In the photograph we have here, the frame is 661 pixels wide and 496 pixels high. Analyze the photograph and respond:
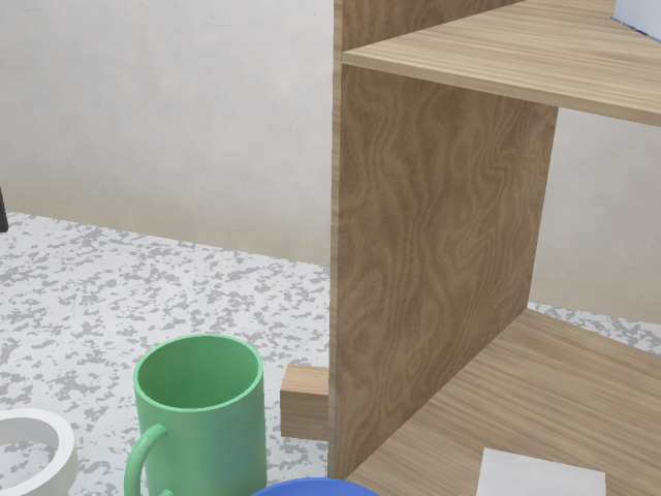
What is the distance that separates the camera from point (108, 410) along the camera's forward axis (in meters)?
0.611

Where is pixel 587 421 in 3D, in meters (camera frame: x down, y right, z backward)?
(0.139, 0.206, -0.598)

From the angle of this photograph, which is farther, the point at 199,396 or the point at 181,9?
the point at 181,9

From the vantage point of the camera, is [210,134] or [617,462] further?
[210,134]

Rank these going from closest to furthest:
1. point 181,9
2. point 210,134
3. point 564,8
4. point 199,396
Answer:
1. point 564,8
2. point 199,396
3. point 181,9
4. point 210,134

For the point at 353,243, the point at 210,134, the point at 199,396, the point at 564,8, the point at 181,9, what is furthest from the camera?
the point at 210,134

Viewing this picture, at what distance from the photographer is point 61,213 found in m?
1.028

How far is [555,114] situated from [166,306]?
416 millimetres

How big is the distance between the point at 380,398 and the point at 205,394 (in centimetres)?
13.1

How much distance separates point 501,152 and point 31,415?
416 mm

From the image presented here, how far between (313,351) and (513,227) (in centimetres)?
21.3

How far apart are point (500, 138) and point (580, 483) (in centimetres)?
26.1

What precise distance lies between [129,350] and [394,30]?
1.341ft

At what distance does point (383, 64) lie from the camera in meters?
0.373

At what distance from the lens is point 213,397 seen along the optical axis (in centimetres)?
55.8

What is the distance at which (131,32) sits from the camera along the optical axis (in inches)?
34.23

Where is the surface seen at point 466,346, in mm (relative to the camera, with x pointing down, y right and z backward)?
(86, 119, -650)

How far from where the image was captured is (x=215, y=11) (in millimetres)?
824

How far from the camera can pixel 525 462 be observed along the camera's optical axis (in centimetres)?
55.0

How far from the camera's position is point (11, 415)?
0.568 m

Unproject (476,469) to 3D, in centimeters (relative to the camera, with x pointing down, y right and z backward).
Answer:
(16.3, 10.8, -54.9)

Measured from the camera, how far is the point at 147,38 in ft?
2.842
